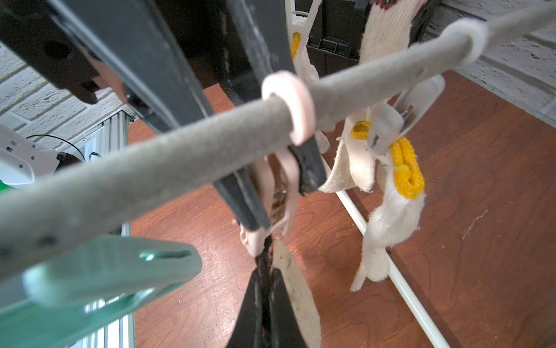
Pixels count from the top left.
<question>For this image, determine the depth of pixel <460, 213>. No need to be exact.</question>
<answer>Depth: 26 cm.</answer>
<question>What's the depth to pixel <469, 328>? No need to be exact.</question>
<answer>Roughly 22 cm.</answer>
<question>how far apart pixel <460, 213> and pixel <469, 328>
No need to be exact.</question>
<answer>Best guess: 12 cm.</answer>
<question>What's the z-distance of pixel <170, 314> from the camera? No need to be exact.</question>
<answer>Roughly 32 cm.</answer>
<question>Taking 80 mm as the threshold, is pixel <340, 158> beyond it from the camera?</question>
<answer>Yes</answer>
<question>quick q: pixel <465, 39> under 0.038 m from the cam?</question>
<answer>No</answer>
